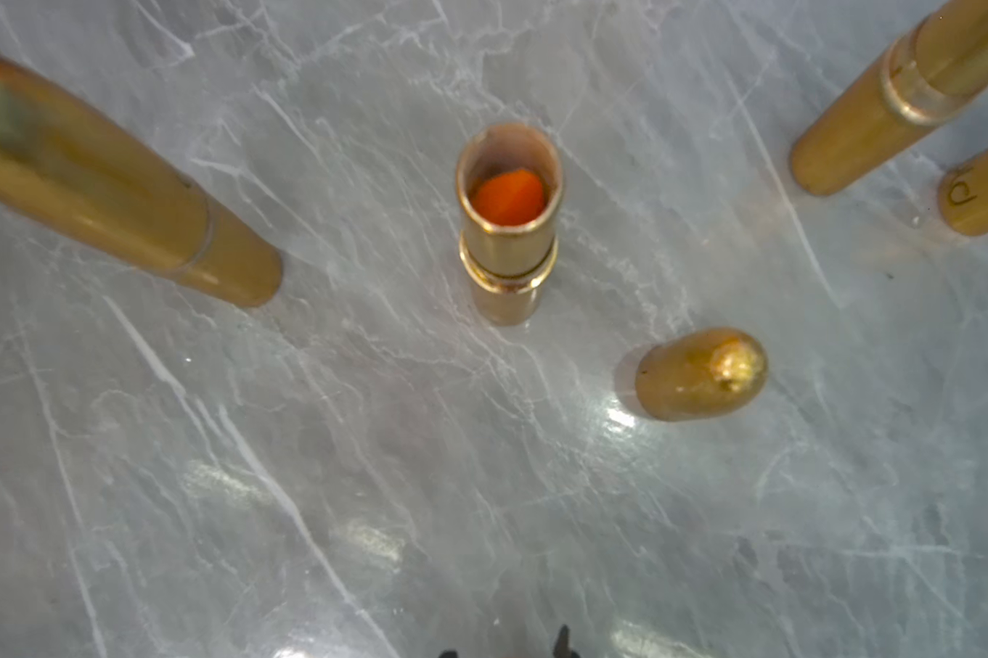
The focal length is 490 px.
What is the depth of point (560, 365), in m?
0.130
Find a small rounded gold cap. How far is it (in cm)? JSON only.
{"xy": [701, 377], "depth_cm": 9.8}
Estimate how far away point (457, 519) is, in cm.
12.8
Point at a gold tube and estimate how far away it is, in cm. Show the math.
Pixel: (28, 144)
Edge pixels: (58, 231), (119, 128)
Apparent size = √((119 − 58)² + (231 − 128)²) = 120 px
Real size ≈ 1.7 cm
Distance = focal length × real size / apparent size = 490 × 1.7 / 120 = 6.9 cm
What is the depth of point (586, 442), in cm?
12.9
